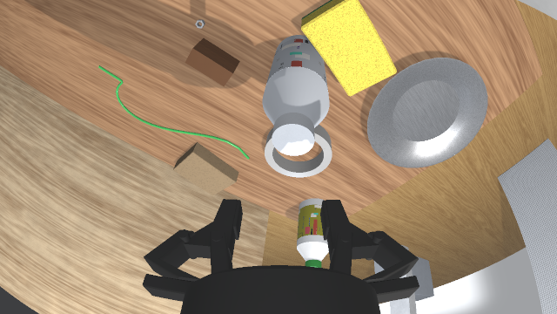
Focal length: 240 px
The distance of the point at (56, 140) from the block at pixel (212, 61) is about 723 mm.
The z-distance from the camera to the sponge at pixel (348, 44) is 216 mm.
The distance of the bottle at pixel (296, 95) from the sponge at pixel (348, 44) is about 95 mm.
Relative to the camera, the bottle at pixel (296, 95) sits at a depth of 175 mm.
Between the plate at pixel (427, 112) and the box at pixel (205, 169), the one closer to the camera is the plate.
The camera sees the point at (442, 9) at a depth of 198 mm.
